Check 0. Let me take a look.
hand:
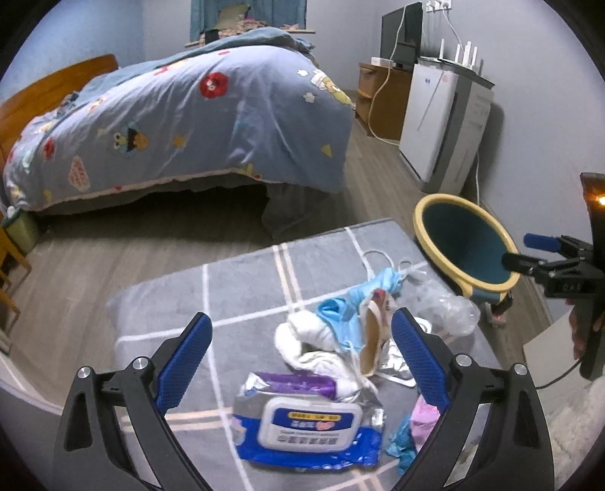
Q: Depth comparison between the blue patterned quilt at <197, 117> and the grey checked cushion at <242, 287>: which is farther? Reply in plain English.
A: Looks like the blue patterned quilt.
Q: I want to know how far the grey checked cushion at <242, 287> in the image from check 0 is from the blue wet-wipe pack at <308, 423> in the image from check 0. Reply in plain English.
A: Just about 207mm.
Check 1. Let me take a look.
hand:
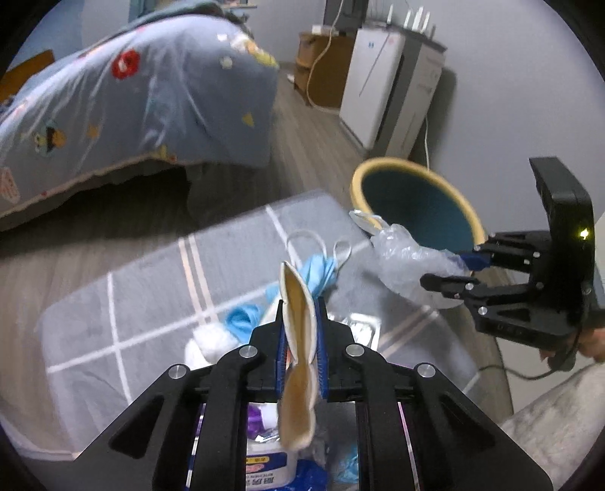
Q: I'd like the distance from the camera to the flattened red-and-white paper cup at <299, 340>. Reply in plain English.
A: Estimated at 94mm.
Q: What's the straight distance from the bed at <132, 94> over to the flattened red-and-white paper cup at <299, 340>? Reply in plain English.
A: My estimate is 561mm.
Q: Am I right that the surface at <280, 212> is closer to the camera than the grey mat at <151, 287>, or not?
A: No
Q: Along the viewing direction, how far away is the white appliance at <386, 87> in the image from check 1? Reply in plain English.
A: It's roughly 654mm from the lens.
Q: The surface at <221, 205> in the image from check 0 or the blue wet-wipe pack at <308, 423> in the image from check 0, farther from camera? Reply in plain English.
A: The surface at <221, 205> in the image from check 0 is more distant.
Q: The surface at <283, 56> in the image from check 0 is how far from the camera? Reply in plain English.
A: Its depth is about 456mm.
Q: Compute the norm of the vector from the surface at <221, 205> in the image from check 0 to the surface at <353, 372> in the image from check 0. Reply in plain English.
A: That's roughly 750mm.
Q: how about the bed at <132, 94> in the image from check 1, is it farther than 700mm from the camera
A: No
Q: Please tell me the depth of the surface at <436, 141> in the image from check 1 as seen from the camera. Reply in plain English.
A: It's roughly 791mm from the lens.
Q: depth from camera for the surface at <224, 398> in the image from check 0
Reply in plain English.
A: Depth: 219mm.
